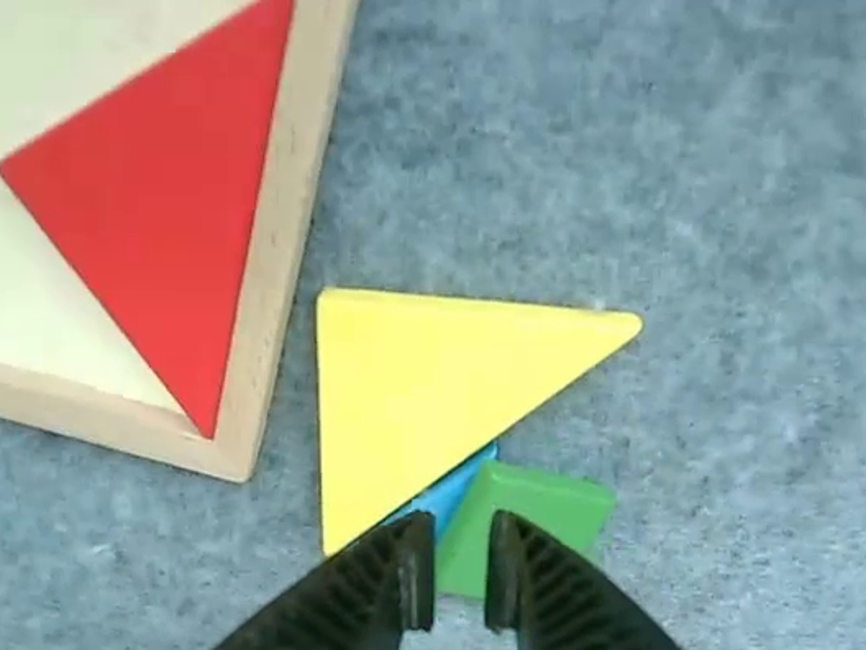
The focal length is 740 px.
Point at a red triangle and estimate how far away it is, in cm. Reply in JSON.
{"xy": [141, 187], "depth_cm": 14.2}
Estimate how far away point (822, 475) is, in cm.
17.5
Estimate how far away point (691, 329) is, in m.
0.161
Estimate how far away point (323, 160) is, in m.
0.148
